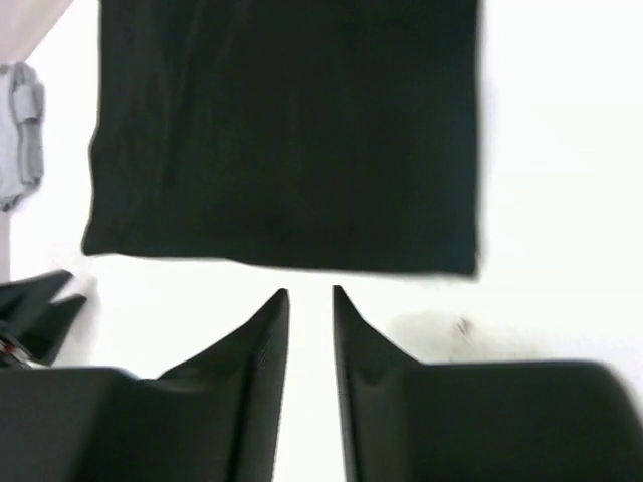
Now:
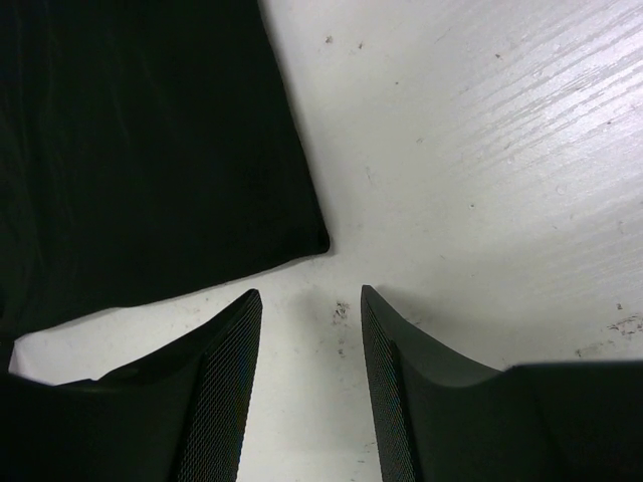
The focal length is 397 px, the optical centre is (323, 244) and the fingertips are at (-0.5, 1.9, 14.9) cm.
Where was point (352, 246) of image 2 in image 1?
[494, 279]
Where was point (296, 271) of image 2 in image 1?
[431, 283]
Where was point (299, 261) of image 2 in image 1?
[439, 275]
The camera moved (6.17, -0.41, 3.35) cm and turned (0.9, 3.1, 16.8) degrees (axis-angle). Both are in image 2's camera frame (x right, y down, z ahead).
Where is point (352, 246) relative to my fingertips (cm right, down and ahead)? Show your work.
Same point in image 1: (494, 279)
Lens distortion: small
Corrected for the turn = (494, 279) rotated by (-0.9, -3.1, -16.8) degrees = (473, 238)
Shift in x = 473 - 352 = 121 px
Pixels from centre = 473 - 323 = 150 px
Depth = (focal length × move right - pixels from centre × move ahead) / shift = (397 × 6.17 - 150 × 3.35) / 121 = (2449.49 - 502.5) / 121 = 1946.99 / 121 = 16.1 cm
Right of the camera = (x - centre x) × depth / focal length = (352 - 323) × 16.1 / 397 = 1.2 cm
Down from the camera = (y - centre y) × depth / focal length = (246 - 244) × 16.1 / 397 = 0.1 cm
Offset = (right, down, depth) - fingertips = (1.2, 0.1, 16.1) - (-0.5, 1.9, 14.9) = (1.7, -1.8, 1.2) cm
Between the fingers? no
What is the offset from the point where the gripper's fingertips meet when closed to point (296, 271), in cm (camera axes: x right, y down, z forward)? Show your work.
Same point in image 1: (431, 283)
Lens distortion: small
Corrected for the turn = (431, 283) rotated by (-0.9, -3.1, -16.8) degrees = (416, 259)
Shift in x = 416 - 296 = 120 px
Pixels from centre = 416 - 323 = 93 px
Depth = (focal length × move right - pixels from centre × move ahead) / shift = (397 × 6.17 - 93 × 3.35) / 120 = (2449.49 - 311.55) / 120 = 2137.94 / 120 = 17.8 cm
Right of the camera = (x - centre x) × depth / focal length = (296 - 323) × 17.8 / 397 = -1.2 cm
Down from the camera = (y - centre y) × depth / focal length = (271 - 244) × 17.8 / 397 = 1.2 cm
Offset = (right, down, depth) - fingertips = (-1.2, 1.2, 17.8) - (-0.5, 1.9, 14.9) = (-0.7, -0.7, 2.9) cm
Between the fingers? no
